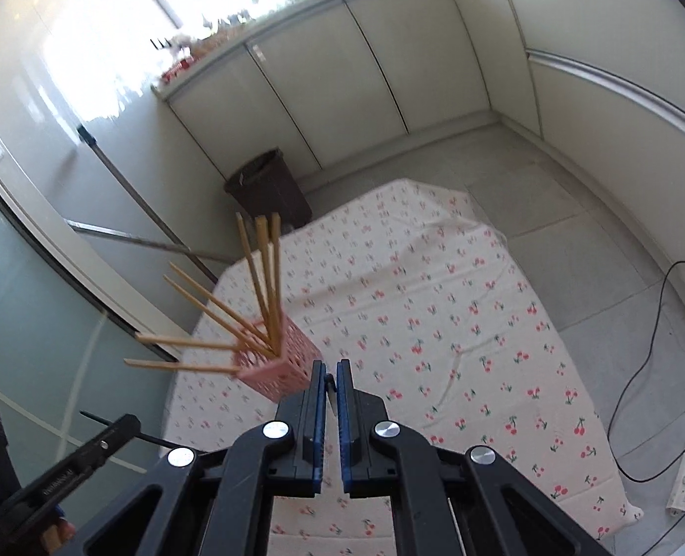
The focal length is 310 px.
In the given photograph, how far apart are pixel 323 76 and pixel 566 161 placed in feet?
2.95

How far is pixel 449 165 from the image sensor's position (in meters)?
1.04

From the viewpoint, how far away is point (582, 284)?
531mm

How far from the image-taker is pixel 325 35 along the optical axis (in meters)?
0.84

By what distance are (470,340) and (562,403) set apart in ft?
0.44

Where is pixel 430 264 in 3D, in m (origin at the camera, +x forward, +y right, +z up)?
(0.427, 0.127, 0.020)

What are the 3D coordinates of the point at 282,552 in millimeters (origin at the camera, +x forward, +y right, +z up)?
(232, -64, -307)

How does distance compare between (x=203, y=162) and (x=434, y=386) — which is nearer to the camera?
(x=434, y=386)

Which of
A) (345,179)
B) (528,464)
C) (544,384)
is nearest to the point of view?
(528,464)

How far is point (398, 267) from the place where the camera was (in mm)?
440

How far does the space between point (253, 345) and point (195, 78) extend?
113.0 centimetres

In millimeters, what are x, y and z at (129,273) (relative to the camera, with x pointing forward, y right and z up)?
(631, -535, 20)

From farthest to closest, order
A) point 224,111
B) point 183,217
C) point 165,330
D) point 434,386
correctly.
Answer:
point 224,111 > point 183,217 > point 165,330 > point 434,386

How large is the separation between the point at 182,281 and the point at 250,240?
0.38m

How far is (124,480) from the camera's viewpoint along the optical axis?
325 millimetres

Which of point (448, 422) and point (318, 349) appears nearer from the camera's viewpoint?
point (448, 422)

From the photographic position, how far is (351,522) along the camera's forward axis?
23.8 cm

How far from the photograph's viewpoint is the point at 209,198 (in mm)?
1083

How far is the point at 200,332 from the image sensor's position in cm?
57.6

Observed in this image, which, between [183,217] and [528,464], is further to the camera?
[183,217]

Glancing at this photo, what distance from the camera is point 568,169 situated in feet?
2.44

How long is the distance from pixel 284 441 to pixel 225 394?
0.43 metres

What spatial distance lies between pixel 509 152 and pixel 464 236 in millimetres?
786
